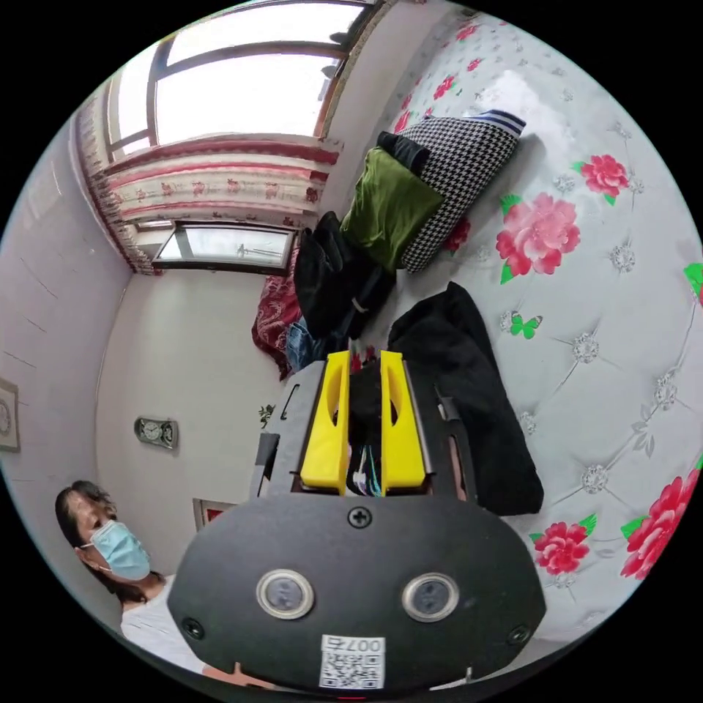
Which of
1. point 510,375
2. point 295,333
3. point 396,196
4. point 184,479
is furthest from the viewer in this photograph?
point 184,479

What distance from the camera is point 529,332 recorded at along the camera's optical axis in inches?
9.11

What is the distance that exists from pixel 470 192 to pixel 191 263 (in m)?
2.343

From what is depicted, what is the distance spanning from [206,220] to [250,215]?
1.477ft

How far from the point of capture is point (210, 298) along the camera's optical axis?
6.923 feet

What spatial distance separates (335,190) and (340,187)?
52 mm

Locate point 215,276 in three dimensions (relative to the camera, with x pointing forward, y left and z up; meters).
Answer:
(2.180, 1.713, 1.038)

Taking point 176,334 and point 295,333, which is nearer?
point 295,333

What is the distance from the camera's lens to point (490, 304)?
307 millimetres

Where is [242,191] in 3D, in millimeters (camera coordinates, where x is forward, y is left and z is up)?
(1285, 935, 1439)

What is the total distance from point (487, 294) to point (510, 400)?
18.8 cm

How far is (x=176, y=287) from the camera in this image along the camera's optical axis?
199.4 centimetres

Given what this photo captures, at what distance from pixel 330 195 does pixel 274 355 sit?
5.424 feet

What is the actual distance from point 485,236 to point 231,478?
254.9 centimetres

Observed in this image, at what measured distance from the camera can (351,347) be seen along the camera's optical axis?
1.041 metres

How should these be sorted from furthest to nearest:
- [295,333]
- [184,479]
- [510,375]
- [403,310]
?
[184,479] > [295,333] > [403,310] > [510,375]

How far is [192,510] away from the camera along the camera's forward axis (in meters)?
1.478

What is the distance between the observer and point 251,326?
7.215 feet

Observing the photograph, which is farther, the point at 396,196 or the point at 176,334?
the point at 176,334

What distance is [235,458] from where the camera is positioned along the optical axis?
5.881 ft

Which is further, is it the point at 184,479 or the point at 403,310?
the point at 184,479

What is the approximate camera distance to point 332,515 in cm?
4.5

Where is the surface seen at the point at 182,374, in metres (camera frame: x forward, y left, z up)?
(1.824, 1.844, -0.182)
